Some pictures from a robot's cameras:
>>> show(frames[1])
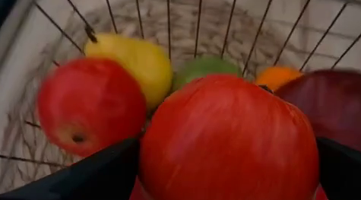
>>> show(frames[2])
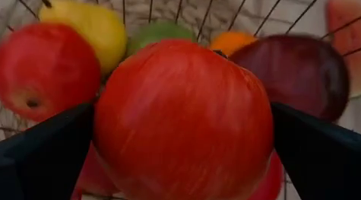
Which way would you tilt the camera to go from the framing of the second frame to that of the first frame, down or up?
Up

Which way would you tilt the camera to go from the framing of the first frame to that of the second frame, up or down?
Down

